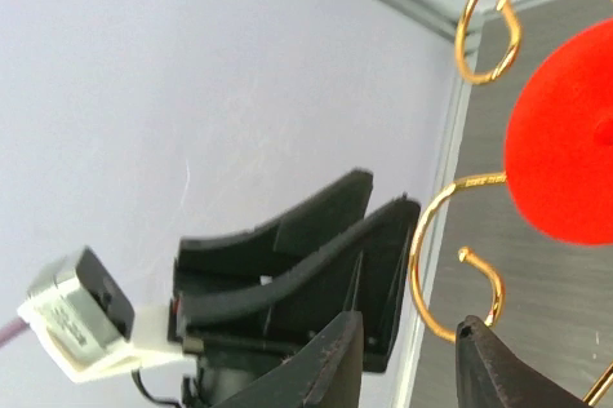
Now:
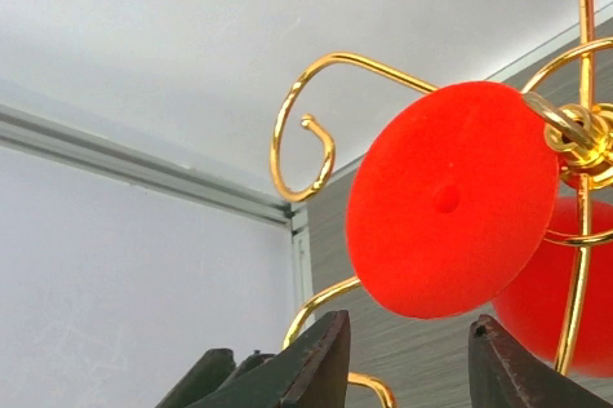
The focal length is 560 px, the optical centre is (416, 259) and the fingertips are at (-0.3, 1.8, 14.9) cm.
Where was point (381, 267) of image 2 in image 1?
[528, 177]
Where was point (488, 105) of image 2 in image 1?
out of view
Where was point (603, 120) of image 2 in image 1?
out of view
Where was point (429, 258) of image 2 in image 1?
[576, 182]
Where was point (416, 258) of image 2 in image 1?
[563, 178]
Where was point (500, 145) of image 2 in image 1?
out of view
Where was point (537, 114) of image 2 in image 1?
out of view
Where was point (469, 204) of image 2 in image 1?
out of view
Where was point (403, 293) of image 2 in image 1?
[542, 208]
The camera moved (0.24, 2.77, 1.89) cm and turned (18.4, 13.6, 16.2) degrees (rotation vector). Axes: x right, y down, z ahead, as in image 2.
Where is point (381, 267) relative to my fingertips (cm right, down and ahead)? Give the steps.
Same point in image 1: (528, 177)
Lens distortion: small
Without the rotation = (528, 177) rotated by (-18.4, -13.6, -16.2) degrees = (393, 348)
Shift in y = 348 - 267 = 81 px
Pixels from centre = 348 - 259 = 89 px
Depth = (focal length * move down - pixels from centre * move ahead) / shift = (560 * 2.77 - 89 * 1.89) / 81 = (1551.2 - 168.21) / 81 = 1382.99 / 81 = 17.1 cm
Right of the camera = (x - centre x) * depth / focal length = (381 - 416) * 17.1 / 560 = -1.1 cm
Down from the camera = (y - centre y) * depth / focal length = (267 - 259) * 17.1 / 560 = 0.2 cm
From the fingertips = (right, down, depth) - fingertips = (-1.1, 0.2, 17.1) - (-0.3, 1.8, 14.9) = (-0.8, -1.6, 2.2) cm
Between the fingers? no
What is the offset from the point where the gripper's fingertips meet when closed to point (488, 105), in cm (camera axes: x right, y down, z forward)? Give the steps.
Same point in image 1: out of view, so can't triangulate
Estimated depth ≈ 16.6 cm
Right of the camera = (x - centre x) * depth / focal length = (488 - 416) * 16.6 / 560 = 2.1 cm
Down from the camera = (y - centre y) * depth / focal length = (105 - 259) * 16.6 / 560 = -4.6 cm
From the fingertips = (right, down, depth) - fingertips = (2.1, -4.6, 16.6) - (-0.3, 1.8, 14.9) = (2.4, -6.4, 1.7) cm
Between the fingers? no
